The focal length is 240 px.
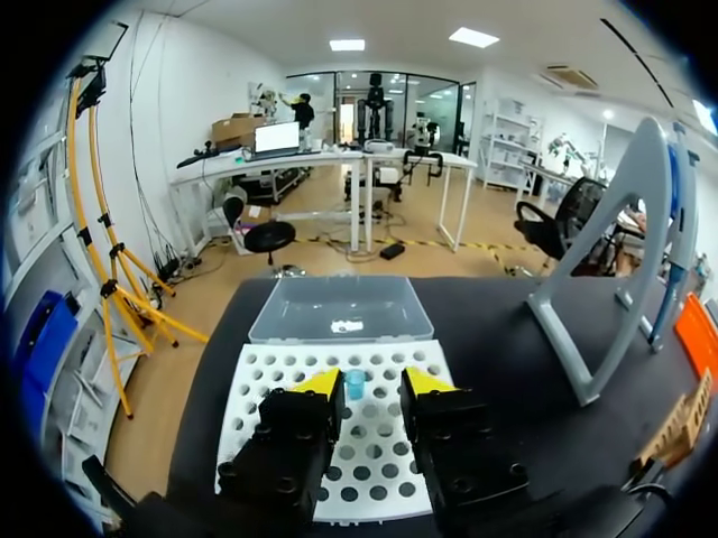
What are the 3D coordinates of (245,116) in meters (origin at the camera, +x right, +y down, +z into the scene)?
(-1.780, -2.332, 2.426)

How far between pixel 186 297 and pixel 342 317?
1.736m

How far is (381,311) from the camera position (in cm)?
23.3

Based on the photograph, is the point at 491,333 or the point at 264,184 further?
the point at 264,184

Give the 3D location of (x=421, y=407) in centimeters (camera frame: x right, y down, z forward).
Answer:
(1.8, 4.6, 7.7)

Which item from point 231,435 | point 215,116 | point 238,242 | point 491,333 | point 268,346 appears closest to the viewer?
point 231,435

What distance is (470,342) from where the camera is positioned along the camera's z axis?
225 mm

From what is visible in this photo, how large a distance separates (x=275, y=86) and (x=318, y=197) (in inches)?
117.65

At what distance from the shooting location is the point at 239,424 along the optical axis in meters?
0.097

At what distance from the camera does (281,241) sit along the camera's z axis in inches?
48.13

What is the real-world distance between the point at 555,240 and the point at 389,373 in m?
1.362

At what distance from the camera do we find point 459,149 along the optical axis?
4.691 m

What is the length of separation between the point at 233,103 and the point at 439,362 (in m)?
3.755

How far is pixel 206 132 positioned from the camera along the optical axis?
1850 mm

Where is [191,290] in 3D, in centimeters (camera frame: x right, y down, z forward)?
(-133.9, 7.8, 141.1)

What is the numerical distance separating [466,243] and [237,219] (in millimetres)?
1803

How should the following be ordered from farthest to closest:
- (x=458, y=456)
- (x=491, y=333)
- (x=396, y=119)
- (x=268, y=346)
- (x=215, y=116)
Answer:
1. (x=396, y=119)
2. (x=215, y=116)
3. (x=491, y=333)
4. (x=268, y=346)
5. (x=458, y=456)

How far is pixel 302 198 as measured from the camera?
2826mm

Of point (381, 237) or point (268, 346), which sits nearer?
point (268, 346)

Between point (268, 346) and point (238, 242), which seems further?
point (238, 242)

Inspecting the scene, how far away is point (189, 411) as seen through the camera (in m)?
0.143

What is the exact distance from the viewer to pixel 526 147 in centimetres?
333.5

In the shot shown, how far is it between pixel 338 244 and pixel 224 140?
1.901 metres
